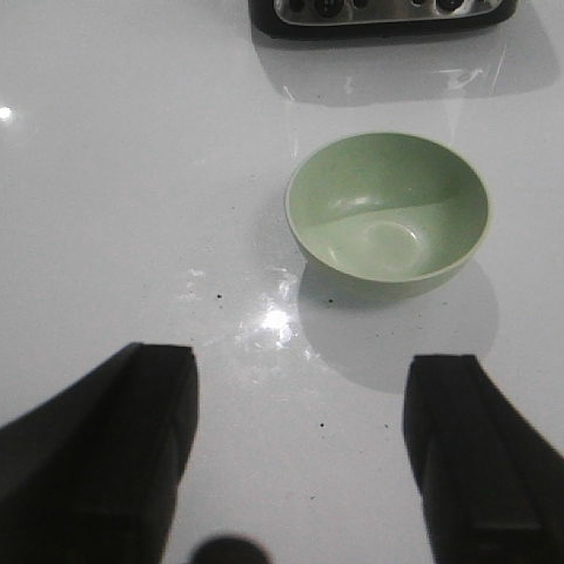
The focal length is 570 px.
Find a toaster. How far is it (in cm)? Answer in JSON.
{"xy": [283, 22], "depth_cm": 56.4}
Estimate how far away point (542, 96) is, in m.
0.526
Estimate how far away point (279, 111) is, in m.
0.529
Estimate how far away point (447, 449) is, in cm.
8.8
